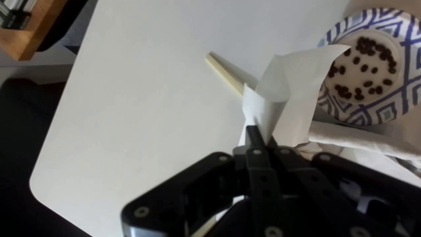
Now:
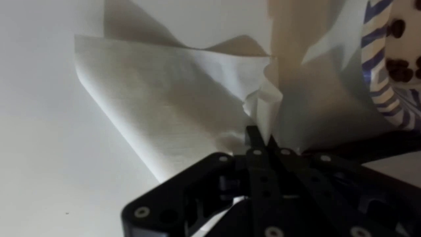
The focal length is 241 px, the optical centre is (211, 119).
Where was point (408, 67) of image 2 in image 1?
[349, 91]
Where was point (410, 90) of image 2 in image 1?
[348, 103]
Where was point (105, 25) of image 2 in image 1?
[215, 44]
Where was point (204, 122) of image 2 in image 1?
[241, 90]
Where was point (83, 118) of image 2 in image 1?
[196, 76]
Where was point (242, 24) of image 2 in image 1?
[267, 53]
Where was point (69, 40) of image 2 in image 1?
[202, 46]
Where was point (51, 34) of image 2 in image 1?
[197, 43]
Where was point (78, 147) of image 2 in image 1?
[190, 87]
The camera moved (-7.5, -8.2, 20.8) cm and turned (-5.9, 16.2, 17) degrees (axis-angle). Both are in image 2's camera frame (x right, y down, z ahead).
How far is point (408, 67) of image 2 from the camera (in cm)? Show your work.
Match in image 1: (349, 91)
Lens distortion: small
Corrected for the turn = (349, 91) rotated by (5.9, -16.2, -17) degrees = (256, 43)
Shift in x = 256 - 408 = -152 px
Pixels from centre = 256 - 211 = 45 px
Depth = (focal length * move right - pixels from centre * move ahead) / shift = (241 * (-7.5) - 45 * 20.8) / (-152) = (-1807.5 - 936) / (-152) = -2743.5 / (-152) = 18.0 cm
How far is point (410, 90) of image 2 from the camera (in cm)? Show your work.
Match in image 1: (348, 103)
Lens distortion: small
Corrected for the turn = (348, 103) rotated by (5.9, -16.2, -17) degrees = (258, 54)
Shift in x = 258 - 410 = -152 px
Pixels from centre = 258 - 211 = 47 px
Depth = (focal length * move right - pixels from centre * move ahead) / shift = (241 * (-7.5) - 47 * 20.8) / (-152) = (-1807.5 - 977.6) / (-152) = -2785.1 / (-152) = 18.3 cm
